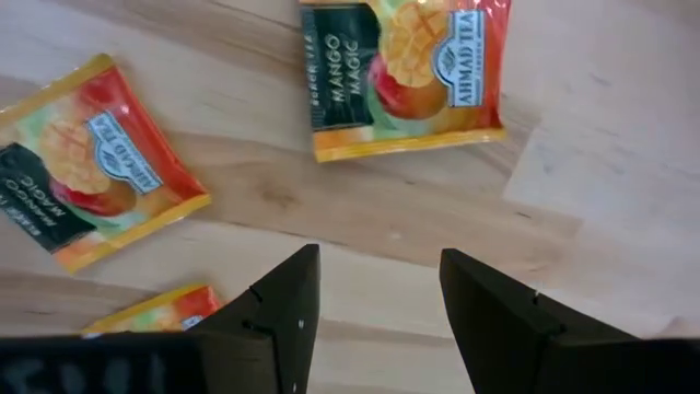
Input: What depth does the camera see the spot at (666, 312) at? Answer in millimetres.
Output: 209 millimetres
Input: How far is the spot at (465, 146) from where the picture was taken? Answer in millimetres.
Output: 150 millimetres
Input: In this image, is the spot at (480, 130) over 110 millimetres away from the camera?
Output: yes
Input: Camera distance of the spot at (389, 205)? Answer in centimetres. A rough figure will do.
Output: 16 centimetres
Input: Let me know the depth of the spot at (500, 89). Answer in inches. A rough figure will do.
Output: 6 inches
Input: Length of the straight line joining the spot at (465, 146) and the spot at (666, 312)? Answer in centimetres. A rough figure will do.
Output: 18 centimetres
